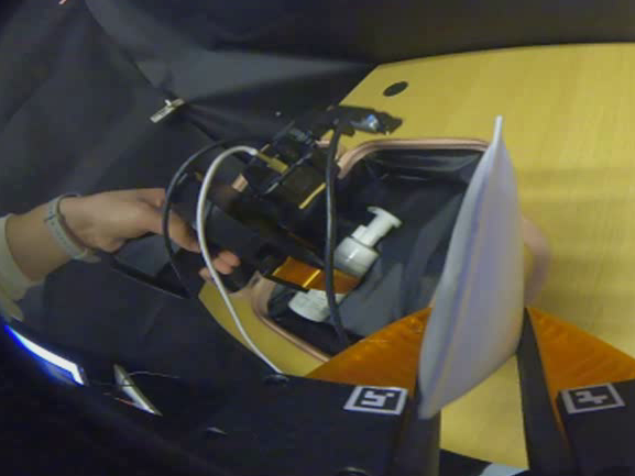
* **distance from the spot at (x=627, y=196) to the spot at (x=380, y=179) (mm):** 304
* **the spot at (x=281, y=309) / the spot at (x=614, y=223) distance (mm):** 375
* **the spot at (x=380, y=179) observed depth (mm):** 431
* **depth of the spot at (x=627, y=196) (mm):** 208
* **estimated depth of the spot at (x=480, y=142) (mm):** 290
